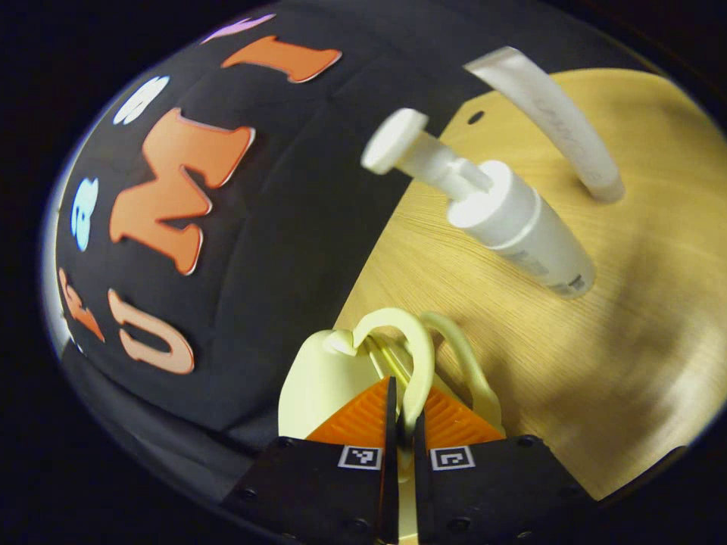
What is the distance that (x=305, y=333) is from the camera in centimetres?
66.2

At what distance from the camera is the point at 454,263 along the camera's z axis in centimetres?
35.9

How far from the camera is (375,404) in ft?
0.341

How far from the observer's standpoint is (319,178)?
20.21 inches

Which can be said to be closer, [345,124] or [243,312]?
[345,124]

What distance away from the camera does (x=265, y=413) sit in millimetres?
724

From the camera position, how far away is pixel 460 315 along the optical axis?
0.985ft

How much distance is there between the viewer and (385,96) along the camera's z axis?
44.5cm

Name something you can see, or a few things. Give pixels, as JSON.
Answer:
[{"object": "white pump bottle", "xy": [517, 227]}, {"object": "wooden table", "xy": [638, 341]}, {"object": "small pale yellow suitcase", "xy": [316, 386]}, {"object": "white tube", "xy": [555, 121]}]

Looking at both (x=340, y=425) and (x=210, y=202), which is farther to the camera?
(x=210, y=202)

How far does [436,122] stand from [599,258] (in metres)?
0.580

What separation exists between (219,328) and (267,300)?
0.579ft

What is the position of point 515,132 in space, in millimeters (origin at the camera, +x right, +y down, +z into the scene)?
(271, -309, 319)

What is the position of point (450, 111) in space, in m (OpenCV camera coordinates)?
(0.217, -0.521, 0.508)

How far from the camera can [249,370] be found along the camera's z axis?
0.644 m

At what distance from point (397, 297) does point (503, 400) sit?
0.309 meters

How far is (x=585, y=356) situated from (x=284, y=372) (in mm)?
769
